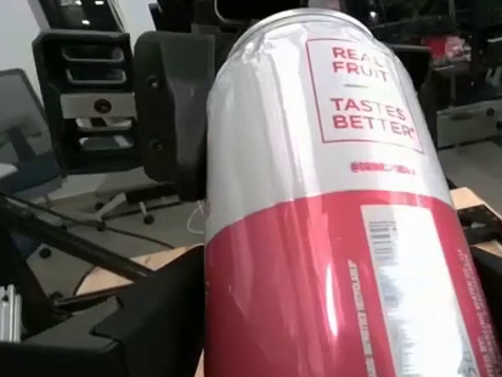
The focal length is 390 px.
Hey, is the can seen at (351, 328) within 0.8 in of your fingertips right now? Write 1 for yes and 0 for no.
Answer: 0
